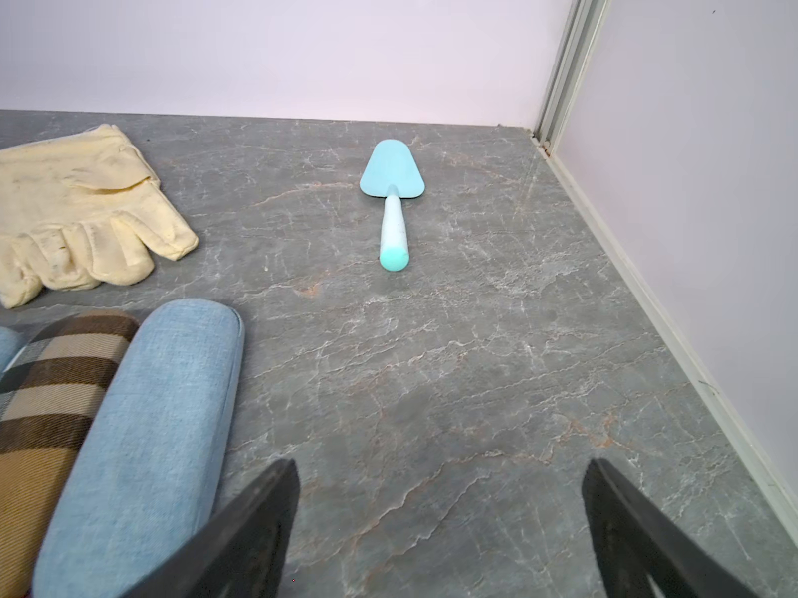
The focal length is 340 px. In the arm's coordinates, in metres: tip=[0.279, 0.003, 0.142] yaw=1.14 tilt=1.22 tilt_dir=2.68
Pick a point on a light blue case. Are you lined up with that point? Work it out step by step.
Light blue case: pixel (153, 440)
Where the gripper would land if it went straight down: (413, 556)
Offset right in the image ≈ -0.149 m
Offset up in the image ≈ 0.042 m
Image right, in the arm's axes = (cos(yaw), sin(yaw)) = (cos(1.14), sin(1.14)) = (0.418, 0.909)
Image up, in the arm's axes = (-sin(yaw), cos(yaw)) = (-0.909, 0.418)
Move = offset right * image right + offset up * image up = -0.149 * (0.418, 0.909) + 0.042 * (-0.909, 0.418) = (-0.100, -0.118) m
Goal = tip + move = (0.279, 0.003) + (-0.100, -0.118) = (0.179, -0.115) m
Distance to move = sqrt((-0.100)^2 + (-0.118)^2) = 0.155 m
Lined up (within 0.02 m)? 0.155 >= 0.02, so no
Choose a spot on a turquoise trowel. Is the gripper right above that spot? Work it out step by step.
Turquoise trowel: pixel (393, 202)
Where the gripper would land if it went straight down: (413, 556)
Offset right in the image ≈ -0.041 m
Offset up in the image ≈ 0.289 m
Image right, in the arm's axes = (cos(yaw), sin(yaw)) = (cos(1.14), sin(1.14)) = (0.418, 0.909)
Image up, in the arm's axes = (-sin(yaw), cos(yaw)) = (-0.909, 0.418)
Move = offset right * image right + offset up * image up = -0.041 * (0.418, 0.909) + 0.289 * (-0.909, 0.418) = (-0.280, 0.084) m
Goal = tip + move = (0.279, 0.003) + (-0.280, 0.084) = (-0.001, 0.087) m
Distance to move = sqrt((-0.280)^2 + 0.084^2) = 0.292 m
Lined up (within 0.02 m)? 0.292 >= 0.02, so no
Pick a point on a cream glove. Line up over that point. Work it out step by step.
Cream glove: pixel (70, 207)
Where the gripper would land if it went straight down: (413, 556)
Offset right in the image ≈ -0.349 m
Offset up in the image ≈ 0.246 m
Image right, in the arm's axes = (cos(yaw), sin(yaw)) = (cos(1.14), sin(1.14)) = (0.418, 0.909)
Image up, in the arm's axes = (-sin(yaw), cos(yaw)) = (-0.909, 0.418)
Move = offset right * image right + offset up * image up = -0.349 * (0.418, 0.909) + 0.246 * (-0.909, 0.418) = (-0.369, -0.214) m
Goal = tip + move = (0.279, 0.003) + (-0.369, -0.214) = (-0.090, -0.211) m
Distance to move = sqrt((-0.369)^2 + (-0.214)^2) = 0.427 m
Lined up to begin with (within 0.02 m)? 0.427 >= 0.02, so no
